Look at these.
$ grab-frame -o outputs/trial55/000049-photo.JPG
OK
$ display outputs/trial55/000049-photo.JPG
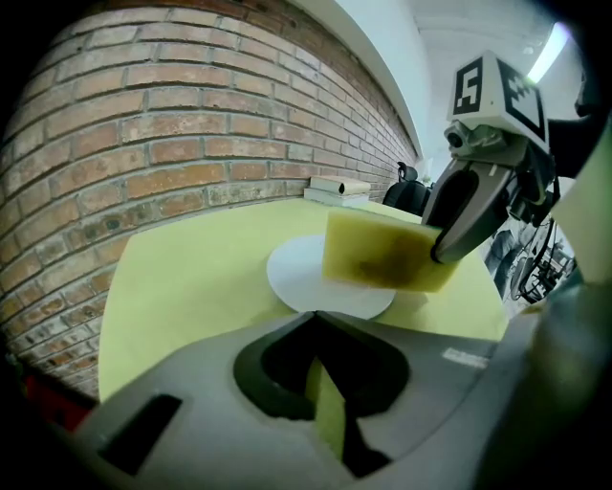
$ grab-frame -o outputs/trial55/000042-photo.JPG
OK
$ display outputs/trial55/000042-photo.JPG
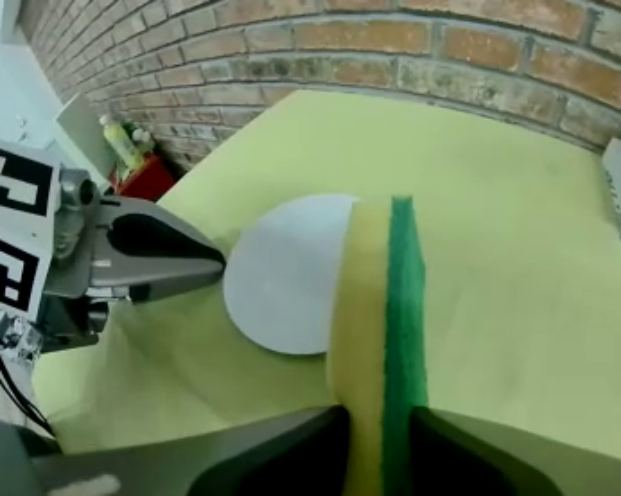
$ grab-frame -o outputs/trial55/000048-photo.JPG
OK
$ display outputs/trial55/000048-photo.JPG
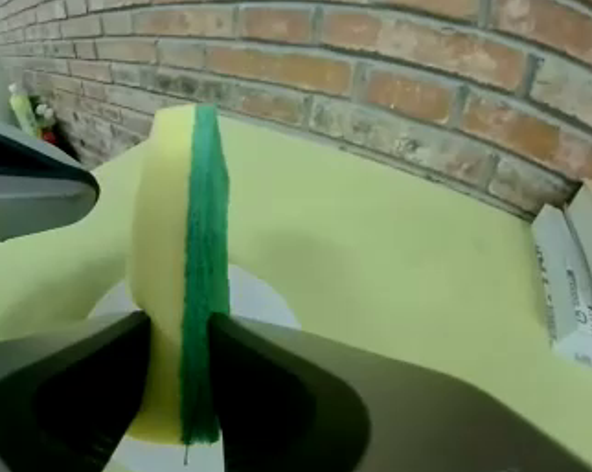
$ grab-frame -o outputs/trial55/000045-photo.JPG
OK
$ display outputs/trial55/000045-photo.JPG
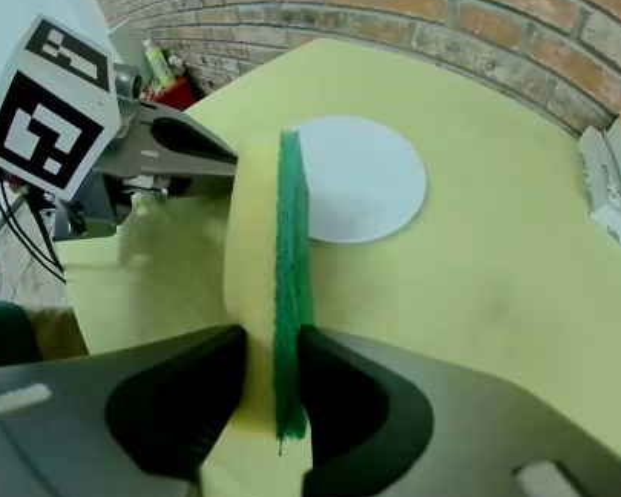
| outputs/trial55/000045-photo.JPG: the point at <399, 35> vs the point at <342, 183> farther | The point at <399, 35>. |
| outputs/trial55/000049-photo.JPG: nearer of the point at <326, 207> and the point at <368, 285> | The point at <368, 285>. |
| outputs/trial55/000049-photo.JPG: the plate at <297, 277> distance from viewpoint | 0.15 m. |
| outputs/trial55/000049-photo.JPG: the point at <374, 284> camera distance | 0.14 m. |
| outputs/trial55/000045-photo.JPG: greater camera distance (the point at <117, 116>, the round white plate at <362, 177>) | The round white plate at <362, 177>. |
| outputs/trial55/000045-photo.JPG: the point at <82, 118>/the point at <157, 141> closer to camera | The point at <82, 118>. |
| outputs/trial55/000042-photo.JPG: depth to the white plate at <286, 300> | 0.21 m. |
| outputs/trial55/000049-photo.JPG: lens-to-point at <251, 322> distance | 0.11 m. |
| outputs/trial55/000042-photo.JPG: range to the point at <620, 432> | 0.08 m. |
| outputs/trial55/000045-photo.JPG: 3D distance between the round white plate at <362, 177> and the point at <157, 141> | 0.18 m. |
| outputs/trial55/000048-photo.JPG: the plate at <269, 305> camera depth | 0.21 m. |
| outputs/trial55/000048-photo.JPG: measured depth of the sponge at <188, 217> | 0.10 m. |
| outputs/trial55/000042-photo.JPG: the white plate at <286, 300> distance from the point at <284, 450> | 0.15 m. |
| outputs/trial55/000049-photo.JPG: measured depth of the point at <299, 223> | 0.30 m. |
